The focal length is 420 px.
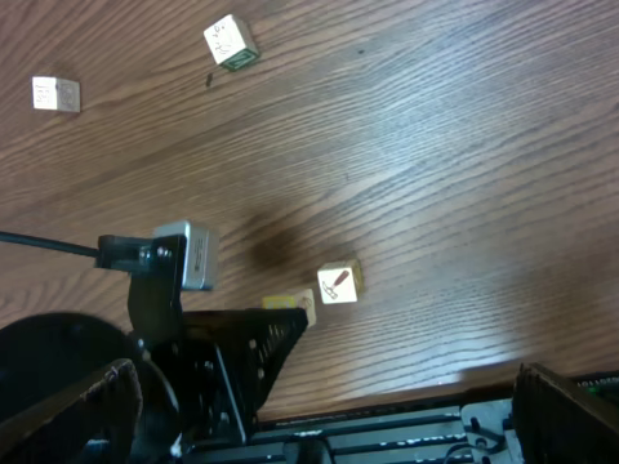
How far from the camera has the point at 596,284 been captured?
0.315 meters

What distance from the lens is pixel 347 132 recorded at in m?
0.359

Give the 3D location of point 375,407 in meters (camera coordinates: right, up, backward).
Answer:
(0.062, -0.165, -0.389)

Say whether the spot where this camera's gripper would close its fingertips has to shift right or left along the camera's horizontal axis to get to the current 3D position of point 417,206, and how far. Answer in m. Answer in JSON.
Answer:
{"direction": "right", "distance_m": 0.088}

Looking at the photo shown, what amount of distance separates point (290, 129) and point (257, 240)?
0.109 metres

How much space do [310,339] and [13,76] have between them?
430 mm

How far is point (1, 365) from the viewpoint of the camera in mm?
141

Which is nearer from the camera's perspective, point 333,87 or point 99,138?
point 333,87

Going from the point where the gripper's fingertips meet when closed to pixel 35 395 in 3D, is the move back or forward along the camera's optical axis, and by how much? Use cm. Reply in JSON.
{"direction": "forward", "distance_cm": 4.9}

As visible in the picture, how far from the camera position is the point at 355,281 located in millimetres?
351

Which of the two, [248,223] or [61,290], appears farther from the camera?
[61,290]

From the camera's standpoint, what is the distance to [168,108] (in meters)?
0.411

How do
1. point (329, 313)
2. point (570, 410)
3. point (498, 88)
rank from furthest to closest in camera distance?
point (329, 313), point (498, 88), point (570, 410)

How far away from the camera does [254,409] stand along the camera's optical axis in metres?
0.246

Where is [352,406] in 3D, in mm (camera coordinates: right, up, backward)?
(42, -167, -399)

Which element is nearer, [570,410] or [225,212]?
[570,410]

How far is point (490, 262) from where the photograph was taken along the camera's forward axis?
0.339 meters

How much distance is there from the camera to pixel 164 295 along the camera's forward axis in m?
0.243

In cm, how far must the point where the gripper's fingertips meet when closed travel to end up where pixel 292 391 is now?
34.7

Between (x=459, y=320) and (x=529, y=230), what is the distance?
0.094 m

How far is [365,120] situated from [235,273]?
193mm

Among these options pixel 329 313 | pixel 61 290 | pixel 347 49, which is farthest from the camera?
pixel 61 290

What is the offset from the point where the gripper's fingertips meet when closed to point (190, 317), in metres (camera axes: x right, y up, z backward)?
(-0.078, -0.020, -0.171)

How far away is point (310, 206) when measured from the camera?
1.249ft

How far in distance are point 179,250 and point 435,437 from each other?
10.64 inches

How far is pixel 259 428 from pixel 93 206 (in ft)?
0.961

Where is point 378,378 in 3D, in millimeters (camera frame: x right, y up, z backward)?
(64, -136, -386)
